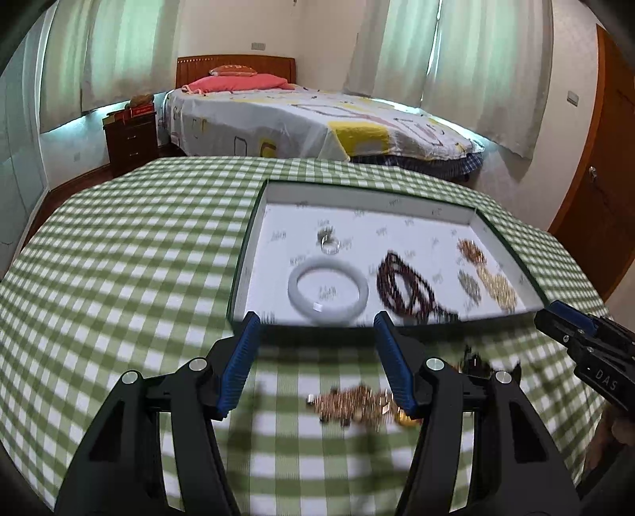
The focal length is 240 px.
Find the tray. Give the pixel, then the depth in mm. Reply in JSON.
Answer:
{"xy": [512, 254], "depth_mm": 255}

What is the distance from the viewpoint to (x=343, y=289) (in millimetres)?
215

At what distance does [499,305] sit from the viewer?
220 mm

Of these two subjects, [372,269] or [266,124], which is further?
[266,124]

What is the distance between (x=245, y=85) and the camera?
1575 mm

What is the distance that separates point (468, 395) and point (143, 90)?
8.026 feet

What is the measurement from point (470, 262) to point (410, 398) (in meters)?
0.270

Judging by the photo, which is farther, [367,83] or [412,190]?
[367,83]

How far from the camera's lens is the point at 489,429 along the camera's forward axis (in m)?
0.046

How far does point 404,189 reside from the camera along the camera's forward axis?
1.275ft

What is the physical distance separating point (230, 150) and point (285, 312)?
0.837 m

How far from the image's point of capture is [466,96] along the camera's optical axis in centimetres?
114.4

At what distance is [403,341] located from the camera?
0.091m

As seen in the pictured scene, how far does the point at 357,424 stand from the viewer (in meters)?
0.128

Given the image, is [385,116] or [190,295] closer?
[190,295]

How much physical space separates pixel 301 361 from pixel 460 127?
1827 millimetres

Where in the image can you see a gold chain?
(357, 401)

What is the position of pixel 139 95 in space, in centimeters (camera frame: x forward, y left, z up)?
(126.4, 146.0, 131.3)

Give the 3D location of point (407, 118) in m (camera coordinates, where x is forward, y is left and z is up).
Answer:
(1.065, -0.462, 0.712)
